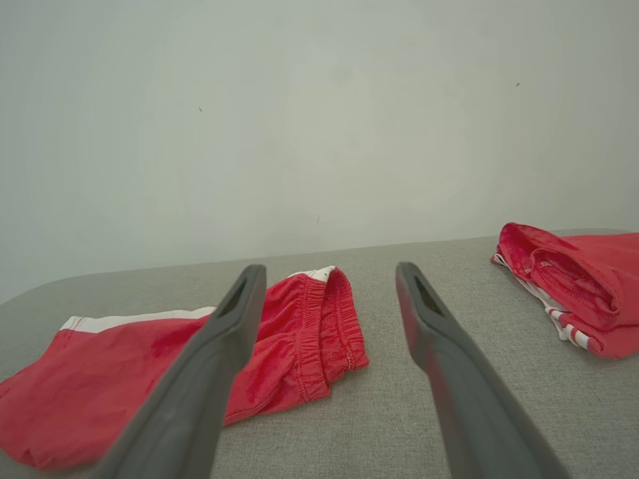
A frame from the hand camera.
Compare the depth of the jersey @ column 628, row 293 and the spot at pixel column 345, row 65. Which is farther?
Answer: The spot at pixel column 345, row 65 is farther.
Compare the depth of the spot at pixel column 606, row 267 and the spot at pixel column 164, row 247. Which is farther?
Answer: The spot at pixel column 164, row 247 is farther.
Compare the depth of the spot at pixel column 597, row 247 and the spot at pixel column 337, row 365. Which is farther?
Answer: The spot at pixel column 597, row 247 is farther.
